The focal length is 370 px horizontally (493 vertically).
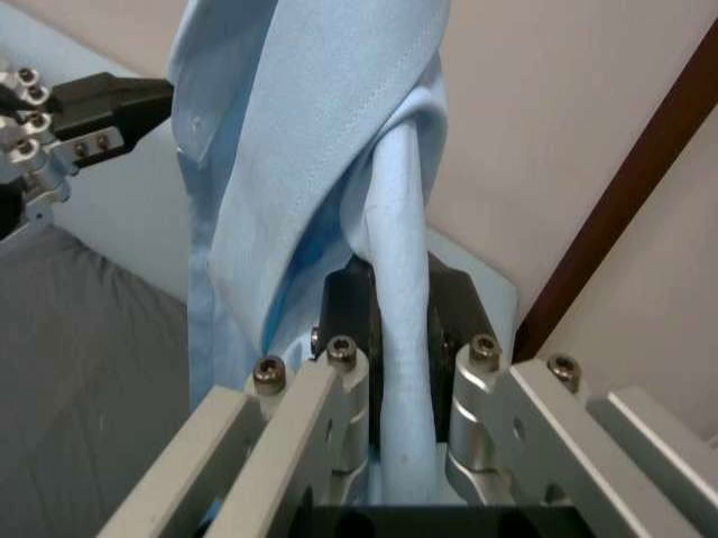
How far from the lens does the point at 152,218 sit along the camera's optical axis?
89.6 cm

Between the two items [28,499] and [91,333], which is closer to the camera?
[28,499]

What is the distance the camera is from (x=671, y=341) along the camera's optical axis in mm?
730

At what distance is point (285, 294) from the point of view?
0.149m

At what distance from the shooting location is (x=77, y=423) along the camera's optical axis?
726 mm

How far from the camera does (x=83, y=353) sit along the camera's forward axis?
81.3cm

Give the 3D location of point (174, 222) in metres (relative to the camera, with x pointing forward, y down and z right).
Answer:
(0.880, -0.086, -0.437)

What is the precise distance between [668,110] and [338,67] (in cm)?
59.2

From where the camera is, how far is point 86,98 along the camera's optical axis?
20.9 centimetres

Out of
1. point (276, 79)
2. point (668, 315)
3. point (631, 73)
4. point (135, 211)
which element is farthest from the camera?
point (135, 211)

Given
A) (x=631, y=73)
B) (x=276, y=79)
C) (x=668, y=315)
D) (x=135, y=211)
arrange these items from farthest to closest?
(x=135, y=211)
(x=668, y=315)
(x=631, y=73)
(x=276, y=79)

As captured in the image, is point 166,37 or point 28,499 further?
point 166,37

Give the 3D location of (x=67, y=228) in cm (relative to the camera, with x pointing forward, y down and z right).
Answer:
(99.6, -8.6, -79.1)

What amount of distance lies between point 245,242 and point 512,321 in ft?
2.248

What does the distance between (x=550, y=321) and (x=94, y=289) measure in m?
1.066

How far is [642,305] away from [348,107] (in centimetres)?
83.6

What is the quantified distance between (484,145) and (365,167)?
0.632m

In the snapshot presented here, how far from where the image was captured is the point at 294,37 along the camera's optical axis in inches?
4.75

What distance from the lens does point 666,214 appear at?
0.635m

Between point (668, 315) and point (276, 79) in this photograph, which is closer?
point (276, 79)

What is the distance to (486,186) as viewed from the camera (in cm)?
72.0

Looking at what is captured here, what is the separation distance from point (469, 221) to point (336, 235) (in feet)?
2.227

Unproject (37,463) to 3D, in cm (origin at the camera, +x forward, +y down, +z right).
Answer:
(66.9, 26.9, -58.7)
